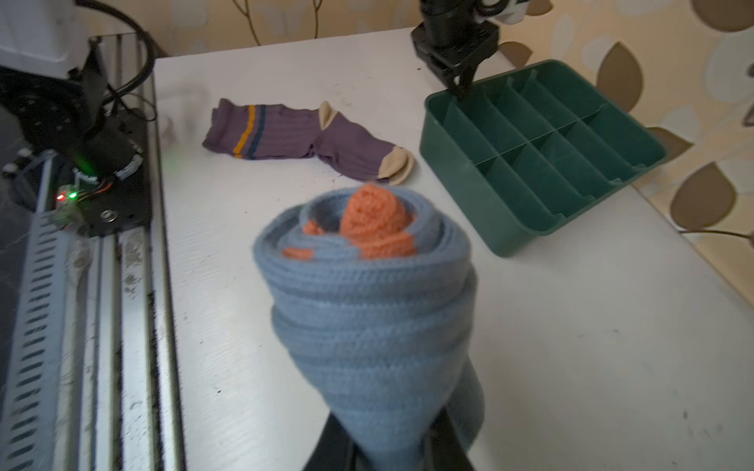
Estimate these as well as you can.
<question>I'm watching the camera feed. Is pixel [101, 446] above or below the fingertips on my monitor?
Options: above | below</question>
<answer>below</answer>
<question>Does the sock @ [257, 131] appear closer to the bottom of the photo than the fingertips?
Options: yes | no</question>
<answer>no</answer>
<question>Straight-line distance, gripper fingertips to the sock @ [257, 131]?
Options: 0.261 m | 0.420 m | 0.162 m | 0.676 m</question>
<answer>0.420 m</answer>
